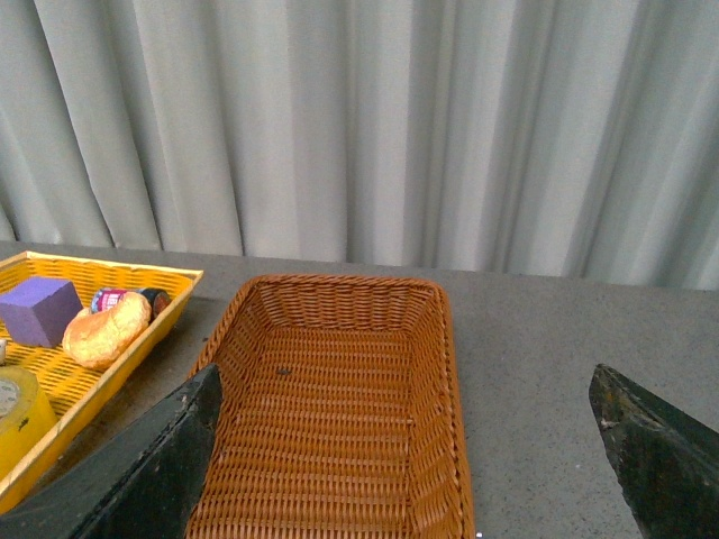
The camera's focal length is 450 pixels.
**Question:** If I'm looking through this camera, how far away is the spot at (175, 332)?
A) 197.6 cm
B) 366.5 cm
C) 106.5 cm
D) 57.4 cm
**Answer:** D) 57.4 cm

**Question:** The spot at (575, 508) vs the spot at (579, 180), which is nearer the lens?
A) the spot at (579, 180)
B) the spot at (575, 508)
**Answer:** B) the spot at (575, 508)

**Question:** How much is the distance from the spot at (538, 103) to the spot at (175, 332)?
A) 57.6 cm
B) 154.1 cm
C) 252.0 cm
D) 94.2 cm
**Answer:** A) 57.6 cm

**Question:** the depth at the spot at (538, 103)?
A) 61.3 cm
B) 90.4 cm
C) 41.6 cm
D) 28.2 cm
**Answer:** A) 61.3 cm

